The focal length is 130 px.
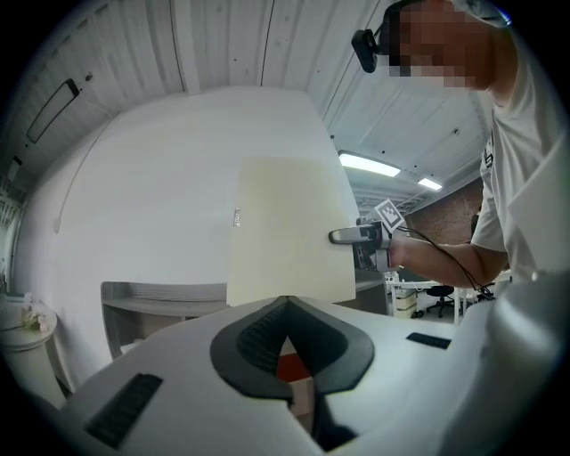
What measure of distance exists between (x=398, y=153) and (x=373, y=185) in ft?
3.33

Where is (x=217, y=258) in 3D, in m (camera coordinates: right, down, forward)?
(-0.224, 0.104, 0.410)

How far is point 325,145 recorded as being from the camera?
0.71 meters

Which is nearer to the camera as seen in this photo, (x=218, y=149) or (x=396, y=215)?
(x=396, y=215)

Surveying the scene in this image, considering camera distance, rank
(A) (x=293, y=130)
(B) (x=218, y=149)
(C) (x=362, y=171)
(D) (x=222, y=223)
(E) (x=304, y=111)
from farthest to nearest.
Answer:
(C) (x=362, y=171) → (E) (x=304, y=111) → (A) (x=293, y=130) → (B) (x=218, y=149) → (D) (x=222, y=223)

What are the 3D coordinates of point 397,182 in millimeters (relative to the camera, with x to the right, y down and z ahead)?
(2746, -1108, 2650)

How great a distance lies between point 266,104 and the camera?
2.519 ft

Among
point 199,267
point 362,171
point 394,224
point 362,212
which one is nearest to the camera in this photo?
point 394,224

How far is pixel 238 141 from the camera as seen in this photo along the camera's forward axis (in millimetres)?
594

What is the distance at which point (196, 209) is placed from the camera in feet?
1.46

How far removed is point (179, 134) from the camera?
553mm

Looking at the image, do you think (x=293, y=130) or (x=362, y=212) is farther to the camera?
(x=362, y=212)

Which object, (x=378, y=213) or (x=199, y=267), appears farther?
(x=199, y=267)

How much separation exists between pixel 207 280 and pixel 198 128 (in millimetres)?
804

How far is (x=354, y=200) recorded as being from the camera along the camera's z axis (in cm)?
60.8

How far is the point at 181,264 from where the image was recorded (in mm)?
376

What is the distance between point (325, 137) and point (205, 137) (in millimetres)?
703

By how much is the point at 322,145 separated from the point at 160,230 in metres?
0.90

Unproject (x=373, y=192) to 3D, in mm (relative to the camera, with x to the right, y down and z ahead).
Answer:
(2136, -837, 2880)

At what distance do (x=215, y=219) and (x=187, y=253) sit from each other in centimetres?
15.4

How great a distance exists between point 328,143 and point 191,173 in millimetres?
758

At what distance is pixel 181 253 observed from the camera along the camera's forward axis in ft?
1.27

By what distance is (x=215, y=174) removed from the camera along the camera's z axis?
0.51m
